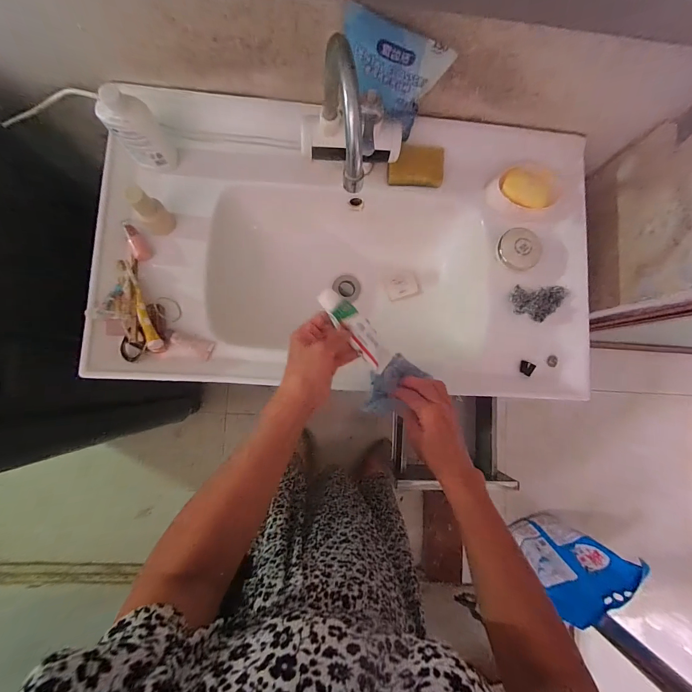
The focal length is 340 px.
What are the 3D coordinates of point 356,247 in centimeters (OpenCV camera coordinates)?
(2.0, -19.5, 66.8)

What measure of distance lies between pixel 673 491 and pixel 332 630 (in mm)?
1811

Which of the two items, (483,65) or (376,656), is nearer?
(376,656)

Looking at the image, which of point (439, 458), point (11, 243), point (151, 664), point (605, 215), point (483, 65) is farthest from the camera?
point (605, 215)

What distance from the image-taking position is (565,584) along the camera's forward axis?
999mm

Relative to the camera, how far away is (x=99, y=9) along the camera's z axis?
426 mm

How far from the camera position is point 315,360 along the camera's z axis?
386 mm

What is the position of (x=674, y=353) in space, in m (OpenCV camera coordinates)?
(1.364, 0.029, 1.388)

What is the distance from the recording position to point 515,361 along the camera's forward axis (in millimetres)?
588

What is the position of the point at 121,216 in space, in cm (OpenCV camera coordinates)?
(-34.8, -20.1, 52.5)

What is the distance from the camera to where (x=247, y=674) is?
0.710 ft

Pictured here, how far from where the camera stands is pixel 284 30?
0.441m

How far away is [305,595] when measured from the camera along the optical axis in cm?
41.3

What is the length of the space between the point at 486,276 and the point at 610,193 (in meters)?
0.289

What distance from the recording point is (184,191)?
21.87 inches

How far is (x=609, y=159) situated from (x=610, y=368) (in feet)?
3.637

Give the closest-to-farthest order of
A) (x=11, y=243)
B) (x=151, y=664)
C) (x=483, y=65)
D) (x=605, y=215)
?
(x=151, y=664) < (x=483, y=65) < (x=11, y=243) < (x=605, y=215)

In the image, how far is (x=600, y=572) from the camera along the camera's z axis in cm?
98.9

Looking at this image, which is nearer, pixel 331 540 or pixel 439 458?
pixel 439 458

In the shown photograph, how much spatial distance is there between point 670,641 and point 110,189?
2493 millimetres

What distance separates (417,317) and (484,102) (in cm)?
37.1

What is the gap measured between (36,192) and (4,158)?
61 millimetres

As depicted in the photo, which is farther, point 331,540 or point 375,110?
point 331,540
